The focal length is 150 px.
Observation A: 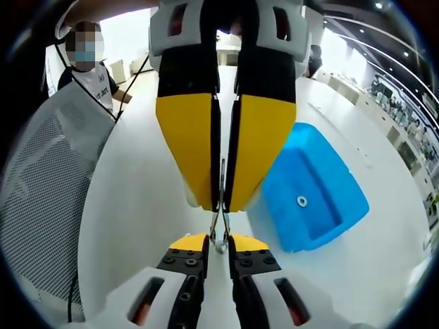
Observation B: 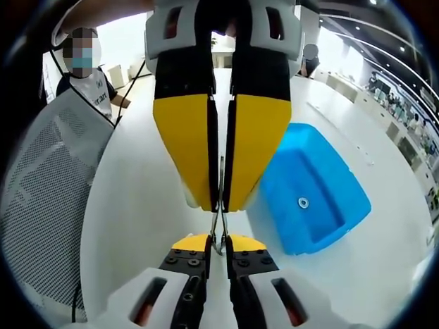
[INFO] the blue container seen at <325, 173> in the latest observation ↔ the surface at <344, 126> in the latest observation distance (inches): 12.3
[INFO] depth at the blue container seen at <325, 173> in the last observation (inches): 7.2
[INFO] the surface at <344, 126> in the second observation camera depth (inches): 13.2
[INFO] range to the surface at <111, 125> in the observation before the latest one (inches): 10.5
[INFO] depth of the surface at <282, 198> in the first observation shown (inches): 5.4
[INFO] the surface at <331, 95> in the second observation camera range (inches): 22.6
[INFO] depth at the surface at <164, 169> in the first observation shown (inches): 7.8
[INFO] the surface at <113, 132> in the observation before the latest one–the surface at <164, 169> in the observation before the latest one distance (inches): 7.1
